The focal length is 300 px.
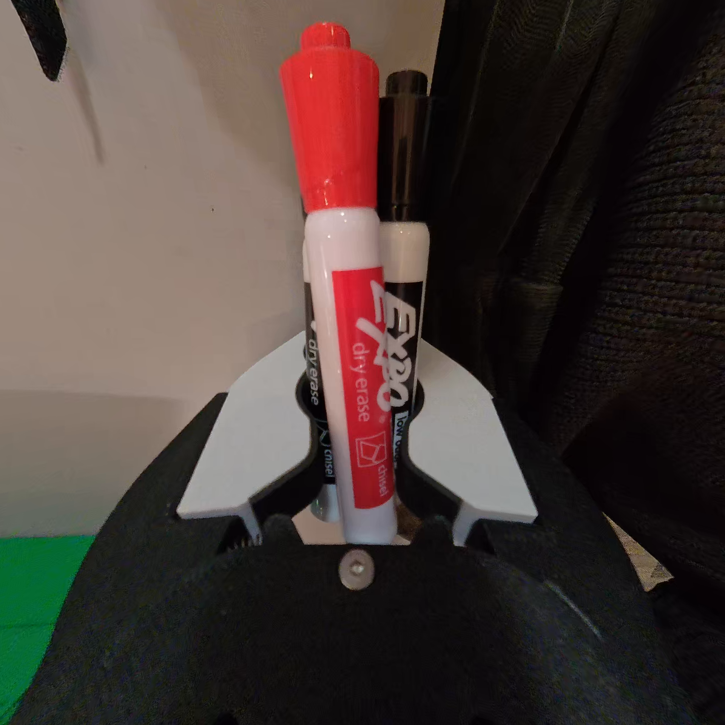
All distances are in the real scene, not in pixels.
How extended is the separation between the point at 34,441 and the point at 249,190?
0.542ft

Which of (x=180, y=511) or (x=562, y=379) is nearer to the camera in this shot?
(x=180, y=511)

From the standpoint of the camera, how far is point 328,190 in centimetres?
5.9

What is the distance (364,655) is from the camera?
0.135ft

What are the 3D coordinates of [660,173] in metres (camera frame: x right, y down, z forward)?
(0.123, -0.078, 0.125)

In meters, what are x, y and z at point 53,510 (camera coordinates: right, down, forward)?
(-0.170, 0.082, 0.167)

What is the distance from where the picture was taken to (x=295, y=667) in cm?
4.0

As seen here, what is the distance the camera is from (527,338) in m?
0.193

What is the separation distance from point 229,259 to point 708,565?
0.281m

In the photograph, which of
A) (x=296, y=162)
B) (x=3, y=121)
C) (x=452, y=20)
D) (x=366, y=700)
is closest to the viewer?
(x=366, y=700)

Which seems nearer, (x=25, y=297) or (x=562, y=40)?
(x=25, y=297)

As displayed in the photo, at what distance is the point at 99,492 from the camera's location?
167 mm

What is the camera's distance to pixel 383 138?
6.5 cm

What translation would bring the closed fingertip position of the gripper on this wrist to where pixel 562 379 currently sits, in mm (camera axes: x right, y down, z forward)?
(115, 18, 27)

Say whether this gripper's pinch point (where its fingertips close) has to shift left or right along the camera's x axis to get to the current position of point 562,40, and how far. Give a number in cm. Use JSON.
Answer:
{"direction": "right", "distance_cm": 11.2}

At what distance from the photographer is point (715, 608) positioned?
0.158 m

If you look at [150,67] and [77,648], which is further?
[150,67]

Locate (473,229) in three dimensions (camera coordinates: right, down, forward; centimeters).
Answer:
(7.0, -8.4, 19.3)

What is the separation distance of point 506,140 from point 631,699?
0.229 metres

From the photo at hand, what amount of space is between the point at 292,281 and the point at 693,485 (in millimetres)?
222

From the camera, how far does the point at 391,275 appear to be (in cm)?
7.7

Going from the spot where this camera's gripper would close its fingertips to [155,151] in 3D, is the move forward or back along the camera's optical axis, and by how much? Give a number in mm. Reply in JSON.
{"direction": "back", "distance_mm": 22}

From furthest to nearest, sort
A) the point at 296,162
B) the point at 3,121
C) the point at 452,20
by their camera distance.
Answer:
the point at 452,20 → the point at 3,121 → the point at 296,162

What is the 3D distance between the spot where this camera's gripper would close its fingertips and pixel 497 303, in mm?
112

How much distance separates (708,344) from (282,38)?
8.16 inches

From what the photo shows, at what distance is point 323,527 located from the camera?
19.6 cm

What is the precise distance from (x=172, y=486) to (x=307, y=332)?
1.93 inches
